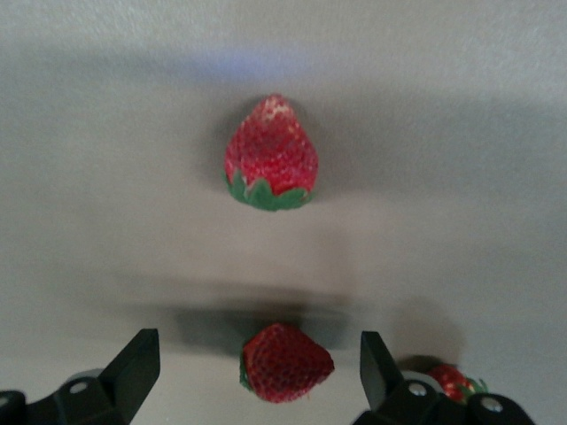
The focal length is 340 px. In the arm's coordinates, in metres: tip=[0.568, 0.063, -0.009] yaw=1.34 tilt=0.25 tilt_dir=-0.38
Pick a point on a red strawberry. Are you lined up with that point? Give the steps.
Red strawberry: pixel (284, 363)
Going straight down, the gripper lands at: (263, 338)
Error right in the picture ≈ 0.011 m
Error up in the picture ≈ 0.009 m, ignoring height (the point only appears below the landing spot because of the viewpoint)
Picture right, in the arm's axes = (cos(yaw), sin(yaw)) = (cos(1.34), sin(1.34)) = (0.229, 0.973)
Picture up, in the arm's axes = (-sin(yaw), cos(yaw)) = (-0.973, 0.229)
Move = error right * picture right + error up * picture up = 0.011 * (0.229, 0.973) + 0.009 * (-0.973, 0.229) = (-0.006, 0.013) m
New position = tip + move = (0.568, 0.063) + (-0.006, 0.013) = (0.562, 0.076) m
Length of the move = sqrt((-0.006)^2 + 0.013^2) = 0.014 m
Lined up (within 0.02 m)? 0.014 < 0.02, so yes
